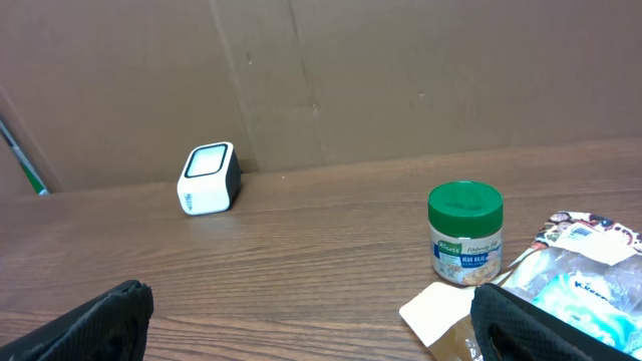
Prompt: The distance from the gripper fingertips to the green cap is what? [mm] Roughly is fine.
Response: 245

